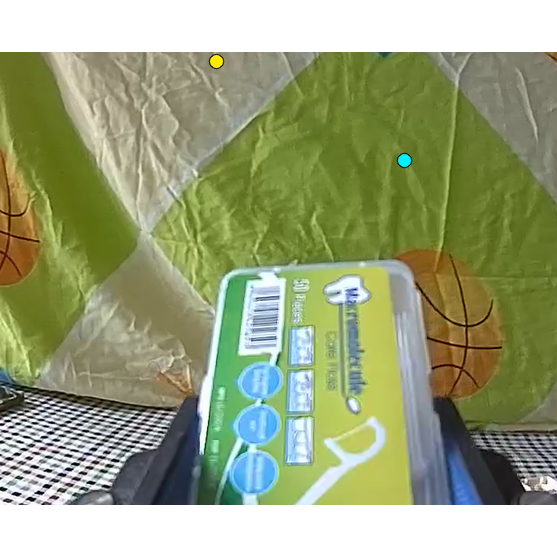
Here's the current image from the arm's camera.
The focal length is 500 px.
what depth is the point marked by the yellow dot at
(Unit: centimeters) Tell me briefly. About 48.6 centimeters from the camera.
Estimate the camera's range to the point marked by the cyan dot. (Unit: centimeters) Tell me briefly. Estimated at 48.8 centimeters.
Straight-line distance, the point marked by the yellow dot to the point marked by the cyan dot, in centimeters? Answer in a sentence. That's roughly 22.7 centimeters.
